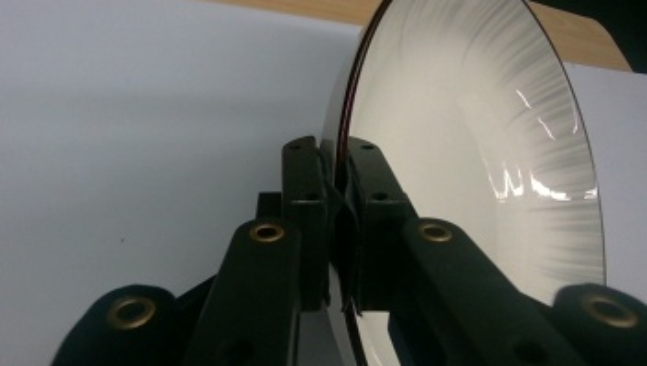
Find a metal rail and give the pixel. Not in this picture.
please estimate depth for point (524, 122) 20.2 cm.
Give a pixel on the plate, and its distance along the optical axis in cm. (473, 140), 20.0 cm
